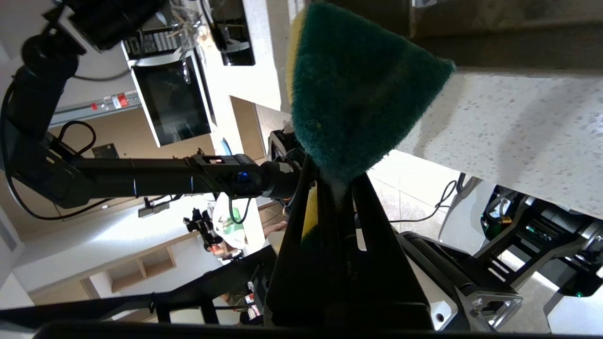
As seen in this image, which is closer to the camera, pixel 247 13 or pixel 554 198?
pixel 554 198

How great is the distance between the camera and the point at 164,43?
1.241m

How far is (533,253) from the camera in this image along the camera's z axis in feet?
2.735

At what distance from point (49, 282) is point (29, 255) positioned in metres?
0.311

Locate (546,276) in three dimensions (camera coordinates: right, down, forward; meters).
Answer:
(0.814, 0.353, 1.005)

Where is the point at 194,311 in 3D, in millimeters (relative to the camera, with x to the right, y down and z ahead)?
(-128, 165, 353)

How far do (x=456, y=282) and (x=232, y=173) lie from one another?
1.530 feet

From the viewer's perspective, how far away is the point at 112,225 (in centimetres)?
313.3

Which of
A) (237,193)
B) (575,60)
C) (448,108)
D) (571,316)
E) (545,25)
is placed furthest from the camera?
(571,316)

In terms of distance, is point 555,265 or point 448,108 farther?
point 555,265

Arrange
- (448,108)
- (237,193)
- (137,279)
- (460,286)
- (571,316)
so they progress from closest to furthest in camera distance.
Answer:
1. (448,108)
2. (460,286)
3. (237,193)
4. (571,316)
5. (137,279)

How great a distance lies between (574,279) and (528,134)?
0.969 metres

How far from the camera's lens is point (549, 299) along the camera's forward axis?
100.2 cm

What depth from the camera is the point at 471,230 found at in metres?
1.085

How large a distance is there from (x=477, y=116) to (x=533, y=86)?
0.052 meters

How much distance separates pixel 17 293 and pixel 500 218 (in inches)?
148.05

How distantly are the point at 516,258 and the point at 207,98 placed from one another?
1361mm

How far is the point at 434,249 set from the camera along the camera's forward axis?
0.665m

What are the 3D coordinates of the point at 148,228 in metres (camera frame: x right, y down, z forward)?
(-1.643, 0.616, 3.206)

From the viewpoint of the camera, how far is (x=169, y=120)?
144.2 centimetres

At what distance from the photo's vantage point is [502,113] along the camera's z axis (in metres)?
0.255

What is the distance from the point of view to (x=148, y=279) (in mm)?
4816

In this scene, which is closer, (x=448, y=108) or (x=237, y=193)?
(x=448, y=108)
